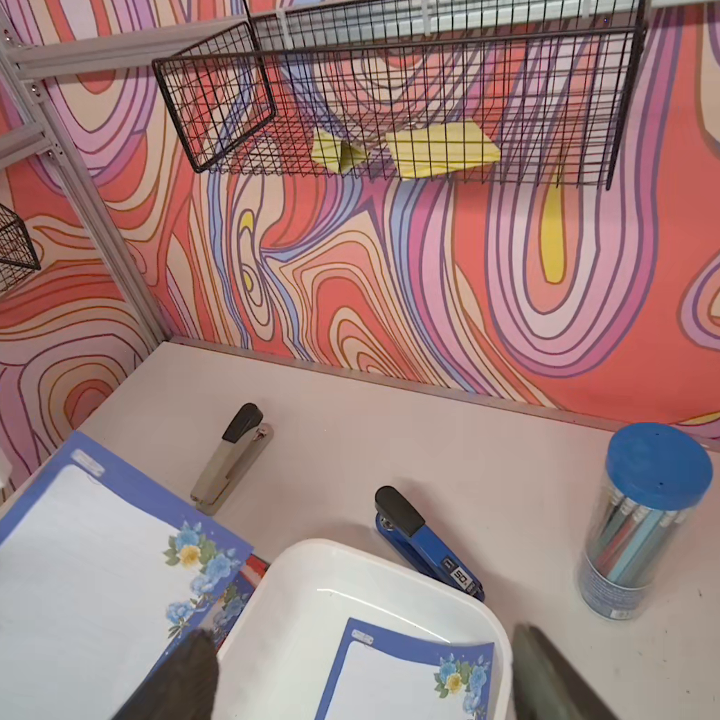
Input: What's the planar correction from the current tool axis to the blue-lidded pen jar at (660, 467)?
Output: right: 21.4 centimetres, down: 11.5 centimetres
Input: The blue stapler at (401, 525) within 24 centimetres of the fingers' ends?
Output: no
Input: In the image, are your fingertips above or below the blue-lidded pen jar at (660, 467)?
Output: below
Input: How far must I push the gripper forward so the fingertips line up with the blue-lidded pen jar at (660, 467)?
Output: 22.2 centimetres
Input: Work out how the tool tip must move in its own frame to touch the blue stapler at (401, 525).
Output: right: 3.4 centimetres, down: 27.2 centimetres, forward: 33.9 centimetres
